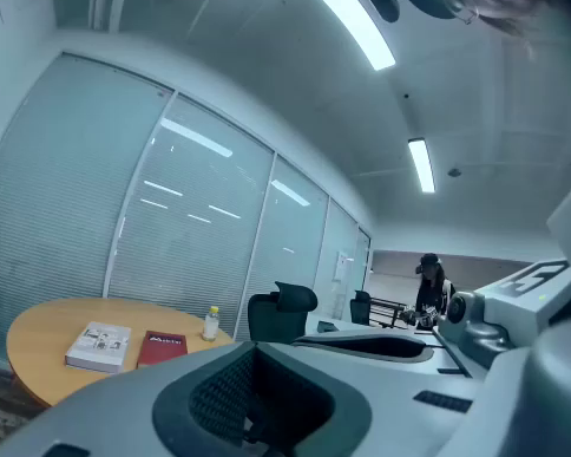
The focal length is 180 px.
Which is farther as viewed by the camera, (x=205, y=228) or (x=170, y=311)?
(x=205, y=228)

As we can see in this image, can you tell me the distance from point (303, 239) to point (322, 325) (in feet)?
3.587

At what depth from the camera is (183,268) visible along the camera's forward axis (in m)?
1.146

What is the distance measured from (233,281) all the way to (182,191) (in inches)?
33.24

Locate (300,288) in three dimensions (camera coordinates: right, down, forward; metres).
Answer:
(0.090, 0.340, 0.982)

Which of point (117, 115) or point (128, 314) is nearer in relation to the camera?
point (128, 314)

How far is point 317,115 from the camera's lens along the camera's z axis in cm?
257.4

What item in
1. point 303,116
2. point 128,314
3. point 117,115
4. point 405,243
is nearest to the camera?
point 128,314

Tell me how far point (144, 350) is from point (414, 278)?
5071 millimetres

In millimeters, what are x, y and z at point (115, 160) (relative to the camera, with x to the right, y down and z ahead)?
(-1058, -495, 823)

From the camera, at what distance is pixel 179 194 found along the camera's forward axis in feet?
3.799

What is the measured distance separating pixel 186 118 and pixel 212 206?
2.433 feet

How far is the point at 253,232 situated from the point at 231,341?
1.021 m

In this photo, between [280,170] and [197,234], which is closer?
[197,234]

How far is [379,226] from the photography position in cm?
406.5

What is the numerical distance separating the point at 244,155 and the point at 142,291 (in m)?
1.416

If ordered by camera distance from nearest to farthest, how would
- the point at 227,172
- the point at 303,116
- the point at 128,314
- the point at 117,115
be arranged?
1. the point at 128,314
2. the point at 117,115
3. the point at 227,172
4. the point at 303,116

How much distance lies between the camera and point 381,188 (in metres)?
3.840

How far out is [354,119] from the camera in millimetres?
2536

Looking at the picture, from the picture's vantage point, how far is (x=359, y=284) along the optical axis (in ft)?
11.624

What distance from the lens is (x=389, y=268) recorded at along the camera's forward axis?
4166 millimetres

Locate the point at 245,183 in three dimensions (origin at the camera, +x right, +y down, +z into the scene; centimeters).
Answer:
(-34.9, -41.4, 159.1)

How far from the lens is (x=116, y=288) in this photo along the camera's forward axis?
0.789 meters
